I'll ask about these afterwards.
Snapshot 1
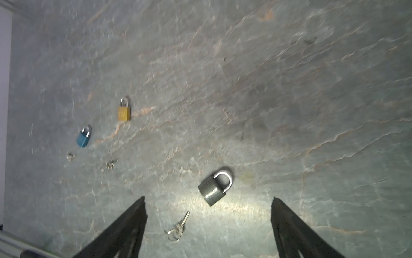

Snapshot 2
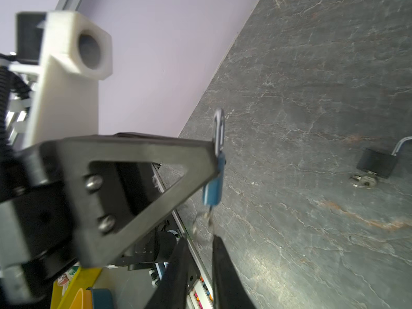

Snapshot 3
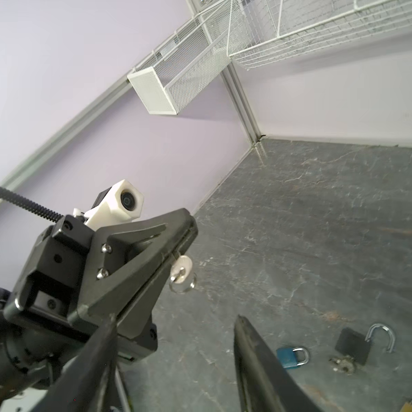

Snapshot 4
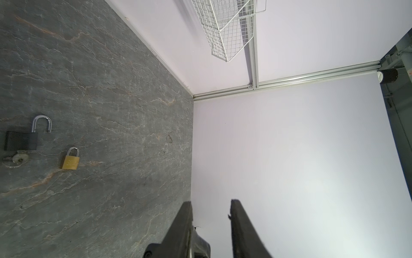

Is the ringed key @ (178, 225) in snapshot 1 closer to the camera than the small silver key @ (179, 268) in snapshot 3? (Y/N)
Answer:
N.
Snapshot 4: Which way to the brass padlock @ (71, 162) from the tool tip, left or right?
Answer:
Left.
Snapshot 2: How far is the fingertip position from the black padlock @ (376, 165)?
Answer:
0.270 meters.
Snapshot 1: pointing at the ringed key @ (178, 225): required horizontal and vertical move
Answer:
Left 0.047 meters; down 0.155 meters.
